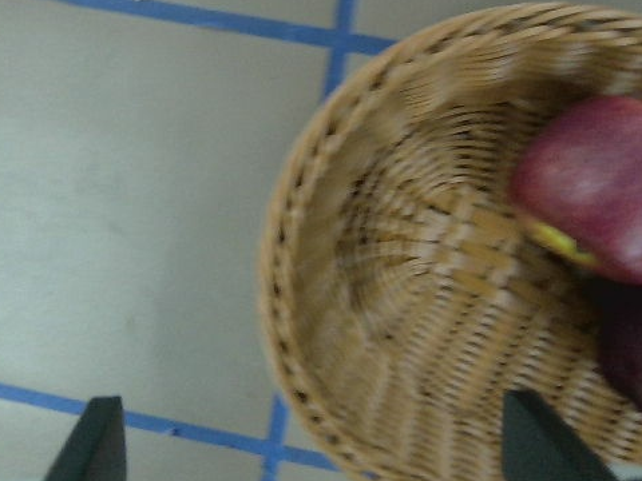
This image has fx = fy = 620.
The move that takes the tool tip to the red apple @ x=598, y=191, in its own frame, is 12.5cm to the right, 4.4cm up and 10.0cm forward.
